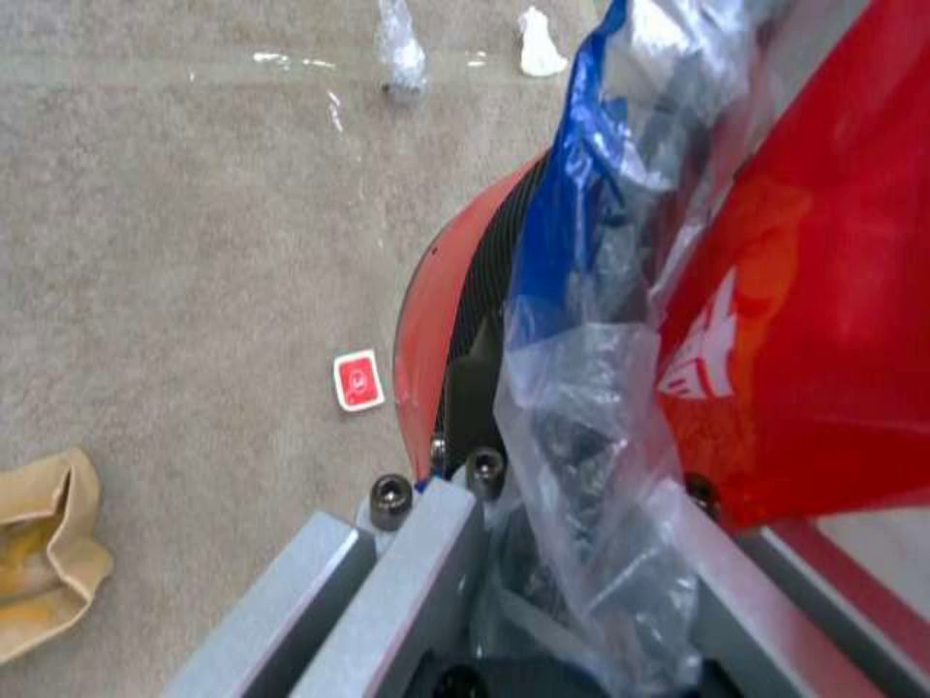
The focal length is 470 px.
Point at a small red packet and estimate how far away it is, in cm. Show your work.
Position in the image: (358, 380)
Edges: (334, 386), (379, 376)
Span in pixels = √((379 - 334)² + (386 - 376)²) = 46 px
Actual span ≈ 4.9 cm
Depth = focal length × actual span / span in pixels = 470 × 4.9 / 46 = 50.1 cm
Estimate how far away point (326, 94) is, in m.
0.614
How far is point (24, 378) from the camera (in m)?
0.407
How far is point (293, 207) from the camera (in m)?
0.550
